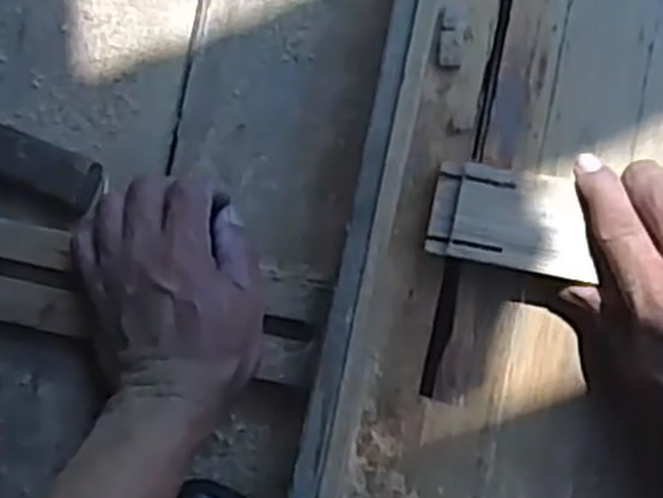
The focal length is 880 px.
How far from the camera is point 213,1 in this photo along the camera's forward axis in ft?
1.715

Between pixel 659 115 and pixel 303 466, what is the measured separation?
0.274 metres

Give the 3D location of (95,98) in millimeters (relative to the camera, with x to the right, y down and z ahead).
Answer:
(-143, -92, 527)

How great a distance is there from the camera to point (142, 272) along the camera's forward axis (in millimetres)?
452

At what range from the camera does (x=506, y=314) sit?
0.495 meters

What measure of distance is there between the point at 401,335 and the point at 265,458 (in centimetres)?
10.4

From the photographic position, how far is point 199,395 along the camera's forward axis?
1.444 ft

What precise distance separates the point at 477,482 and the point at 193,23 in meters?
0.313

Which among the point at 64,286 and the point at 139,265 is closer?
the point at 139,265

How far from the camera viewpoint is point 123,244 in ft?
1.518

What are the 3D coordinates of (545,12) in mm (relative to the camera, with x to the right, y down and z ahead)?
(124, -137, 501)

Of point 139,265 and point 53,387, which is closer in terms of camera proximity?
point 139,265

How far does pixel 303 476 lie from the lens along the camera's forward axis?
0.446 meters

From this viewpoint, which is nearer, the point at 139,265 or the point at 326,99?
the point at 139,265

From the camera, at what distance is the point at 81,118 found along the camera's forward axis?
52.7 cm

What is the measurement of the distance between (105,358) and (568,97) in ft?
0.967

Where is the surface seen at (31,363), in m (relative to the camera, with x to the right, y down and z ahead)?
(-0.178, 0.067, 0.522)

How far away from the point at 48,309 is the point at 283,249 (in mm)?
139

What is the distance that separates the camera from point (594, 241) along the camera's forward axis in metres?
0.450

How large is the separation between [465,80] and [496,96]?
2.0 centimetres

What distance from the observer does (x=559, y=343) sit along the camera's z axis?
490 millimetres
